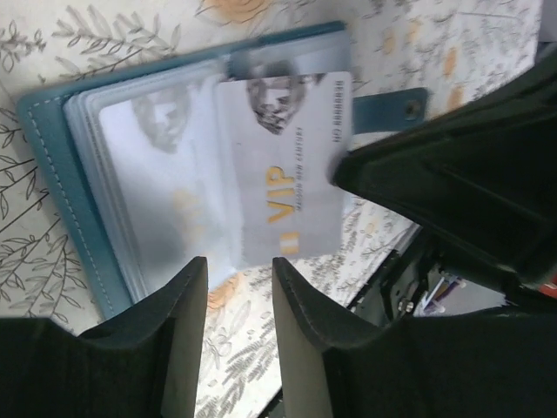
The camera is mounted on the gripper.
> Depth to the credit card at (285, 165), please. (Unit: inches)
6.3 in
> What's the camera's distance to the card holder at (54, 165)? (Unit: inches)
4.3 in
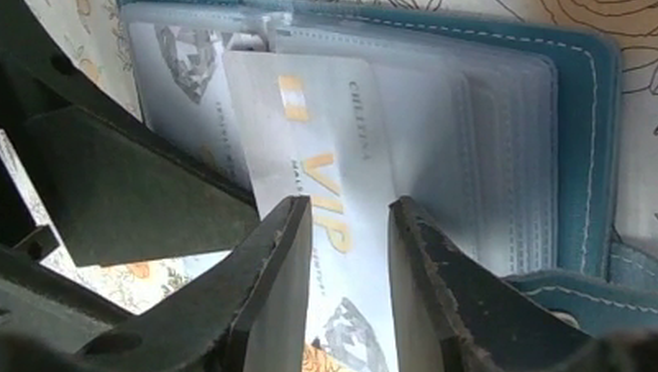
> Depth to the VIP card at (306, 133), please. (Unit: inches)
6.5 in
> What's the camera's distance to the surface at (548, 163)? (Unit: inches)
5.1 in
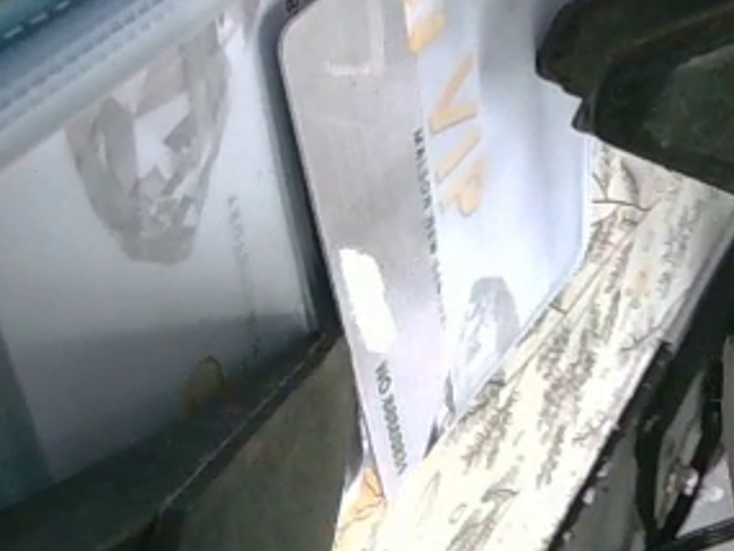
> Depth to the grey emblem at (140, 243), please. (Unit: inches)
4.4 in
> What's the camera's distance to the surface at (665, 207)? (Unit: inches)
12.7 in
